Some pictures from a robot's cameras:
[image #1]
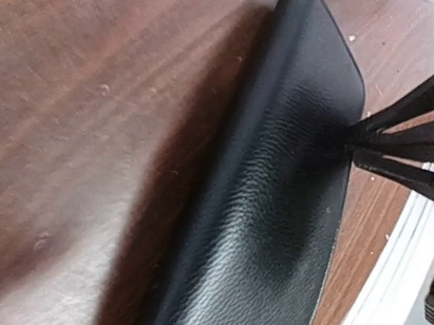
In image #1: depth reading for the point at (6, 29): 11.5 centimetres.
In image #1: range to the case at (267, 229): 16.6 centimetres.
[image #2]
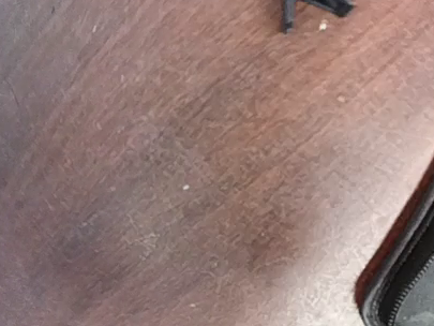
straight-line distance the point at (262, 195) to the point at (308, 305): 4.9 centimetres.
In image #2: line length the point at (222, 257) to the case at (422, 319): 8.6 centimetres.
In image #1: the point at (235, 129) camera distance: 16.6 centimetres.
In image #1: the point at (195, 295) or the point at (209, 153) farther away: The point at (209, 153).
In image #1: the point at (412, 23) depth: 35.6 centimetres.
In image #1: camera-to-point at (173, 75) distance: 16.2 centimetres.
